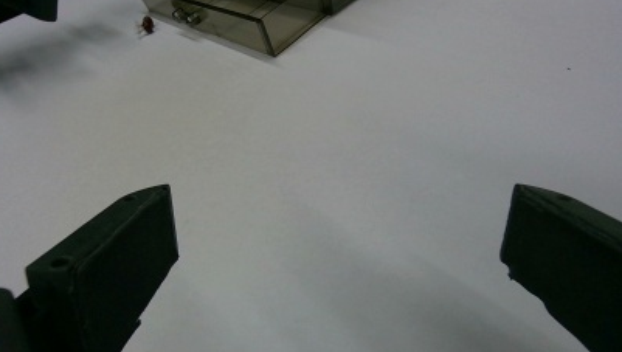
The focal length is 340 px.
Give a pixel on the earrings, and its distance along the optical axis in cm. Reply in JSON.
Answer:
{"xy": [146, 24], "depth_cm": 33.9}

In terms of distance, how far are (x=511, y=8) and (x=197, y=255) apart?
0.845ft

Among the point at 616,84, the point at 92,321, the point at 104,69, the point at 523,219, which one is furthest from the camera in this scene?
the point at 104,69

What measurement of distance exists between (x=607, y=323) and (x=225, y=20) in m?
0.279

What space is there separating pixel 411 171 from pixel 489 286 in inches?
2.35

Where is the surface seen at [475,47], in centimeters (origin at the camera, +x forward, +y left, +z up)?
(21.4, -10.5, 8.2)

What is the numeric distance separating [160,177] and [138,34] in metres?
0.226

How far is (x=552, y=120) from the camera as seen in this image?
6.46 inches

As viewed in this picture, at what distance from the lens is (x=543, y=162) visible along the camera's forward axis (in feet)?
0.493

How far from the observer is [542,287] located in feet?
0.255

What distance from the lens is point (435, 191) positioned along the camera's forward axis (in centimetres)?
15.2

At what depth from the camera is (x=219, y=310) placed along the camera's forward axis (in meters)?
0.137

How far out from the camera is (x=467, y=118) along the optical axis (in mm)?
176

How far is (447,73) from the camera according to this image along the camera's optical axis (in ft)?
0.664

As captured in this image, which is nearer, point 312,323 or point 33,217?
point 312,323

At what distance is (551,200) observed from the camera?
74 millimetres

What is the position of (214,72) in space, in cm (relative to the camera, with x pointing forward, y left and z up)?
(26.0, 7.5, 8.1)

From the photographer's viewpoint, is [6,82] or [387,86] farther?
[6,82]
